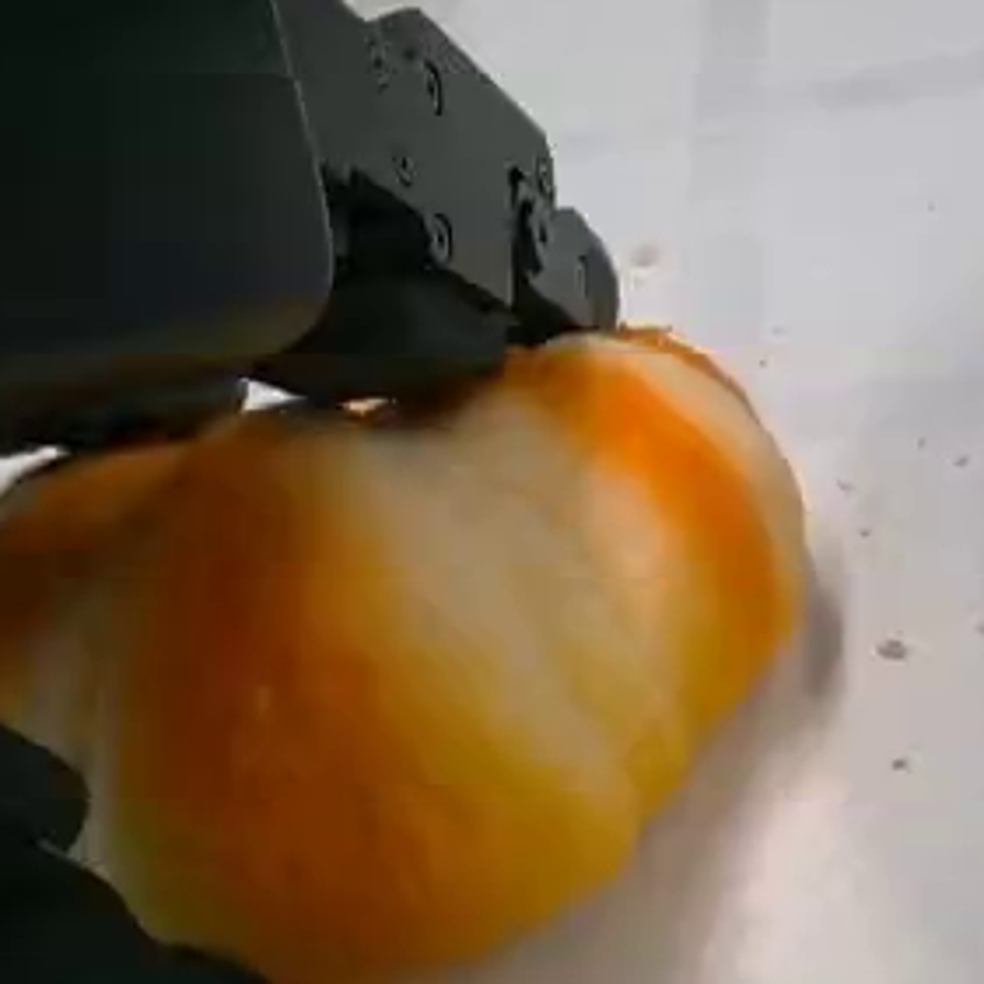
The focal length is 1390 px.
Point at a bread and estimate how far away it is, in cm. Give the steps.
Pixel: (407, 674)
Edge pixels: (308, 410), (468, 965)
Span in the image = sqrt((468 - 308)^2 + (965 - 410)^2) = 578 px
True span: about 5.8 cm
Distance = focal length * true span / span in the image = 1390 * 5.8 / 578 = 13.9 cm
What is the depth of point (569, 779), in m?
0.136
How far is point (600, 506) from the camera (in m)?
0.143
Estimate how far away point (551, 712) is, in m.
0.137
